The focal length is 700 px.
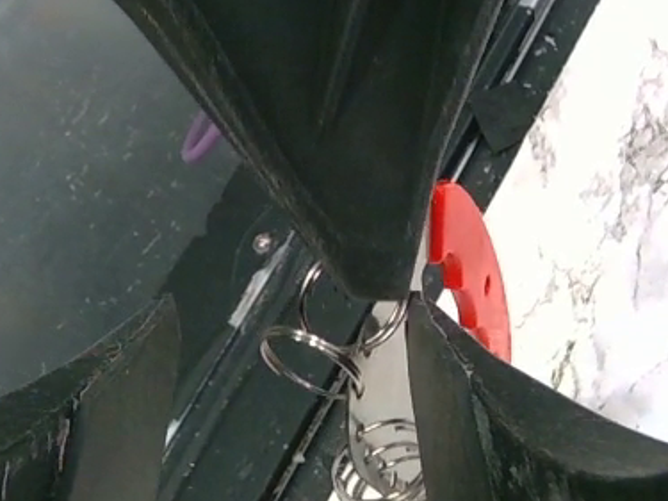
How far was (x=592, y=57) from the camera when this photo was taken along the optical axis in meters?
0.38

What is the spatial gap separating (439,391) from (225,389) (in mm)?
271

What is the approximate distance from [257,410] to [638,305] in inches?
7.48

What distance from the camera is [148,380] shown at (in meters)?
0.13

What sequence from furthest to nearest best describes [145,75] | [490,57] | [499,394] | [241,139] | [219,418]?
[145,75] → [490,57] → [219,418] → [241,139] → [499,394]

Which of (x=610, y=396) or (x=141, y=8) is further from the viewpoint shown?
(x=610, y=396)

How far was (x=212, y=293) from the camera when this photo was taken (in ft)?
1.31

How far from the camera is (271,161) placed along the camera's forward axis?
0.370ft

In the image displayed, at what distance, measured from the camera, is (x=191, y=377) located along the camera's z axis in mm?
380

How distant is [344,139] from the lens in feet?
0.39

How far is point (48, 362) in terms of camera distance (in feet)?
1.39

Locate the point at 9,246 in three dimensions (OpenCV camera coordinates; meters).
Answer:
(-0.226, -0.003, 0.481)

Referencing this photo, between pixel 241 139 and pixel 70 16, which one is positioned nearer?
pixel 241 139

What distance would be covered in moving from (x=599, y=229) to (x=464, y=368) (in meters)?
0.26

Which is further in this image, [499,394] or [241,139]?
[241,139]

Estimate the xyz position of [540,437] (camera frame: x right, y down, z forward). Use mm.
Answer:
(23, 21, 79)

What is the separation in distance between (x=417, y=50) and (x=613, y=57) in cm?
29.6

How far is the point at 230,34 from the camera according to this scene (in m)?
0.10

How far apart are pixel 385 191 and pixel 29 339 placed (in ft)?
1.23

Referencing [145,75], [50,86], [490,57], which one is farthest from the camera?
[50,86]

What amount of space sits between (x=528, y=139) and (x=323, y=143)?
27.8 cm

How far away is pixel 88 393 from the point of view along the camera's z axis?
0.315ft

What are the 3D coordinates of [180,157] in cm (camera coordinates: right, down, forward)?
(-10.1, -6.1, 45.6)
